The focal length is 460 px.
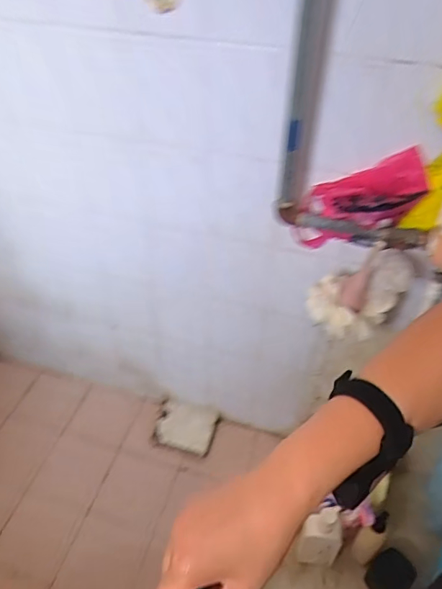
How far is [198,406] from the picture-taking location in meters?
1.671

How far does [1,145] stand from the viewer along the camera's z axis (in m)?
1.231

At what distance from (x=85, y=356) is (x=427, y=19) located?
1.429 metres

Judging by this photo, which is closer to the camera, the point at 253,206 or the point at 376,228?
the point at 376,228

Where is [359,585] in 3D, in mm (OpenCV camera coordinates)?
(383, 802, 1278)

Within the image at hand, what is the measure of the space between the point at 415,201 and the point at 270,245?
338 mm

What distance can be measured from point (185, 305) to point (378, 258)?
2.102ft

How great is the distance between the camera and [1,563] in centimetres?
130.6

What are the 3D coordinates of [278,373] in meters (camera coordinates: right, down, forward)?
(0.171, 0.232, 1.365)

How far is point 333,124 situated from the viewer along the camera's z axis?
0.865 meters

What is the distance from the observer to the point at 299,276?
1144 mm

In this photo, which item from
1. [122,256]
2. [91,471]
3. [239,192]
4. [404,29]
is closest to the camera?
[404,29]

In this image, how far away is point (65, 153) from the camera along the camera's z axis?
1168mm

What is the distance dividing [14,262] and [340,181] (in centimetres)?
115.4

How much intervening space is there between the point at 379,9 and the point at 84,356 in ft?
4.588

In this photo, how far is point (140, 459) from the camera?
60.65 inches

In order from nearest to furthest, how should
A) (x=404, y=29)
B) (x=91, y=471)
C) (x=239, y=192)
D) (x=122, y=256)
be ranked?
(x=404, y=29) < (x=239, y=192) < (x=122, y=256) < (x=91, y=471)

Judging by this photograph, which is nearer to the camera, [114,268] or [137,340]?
[114,268]

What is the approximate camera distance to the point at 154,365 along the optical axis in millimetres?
1611

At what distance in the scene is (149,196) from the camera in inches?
43.82

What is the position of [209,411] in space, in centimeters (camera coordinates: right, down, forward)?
(-4.3, 41.9, 166.0)

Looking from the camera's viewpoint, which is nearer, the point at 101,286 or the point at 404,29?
the point at 404,29

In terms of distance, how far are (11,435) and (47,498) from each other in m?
0.347
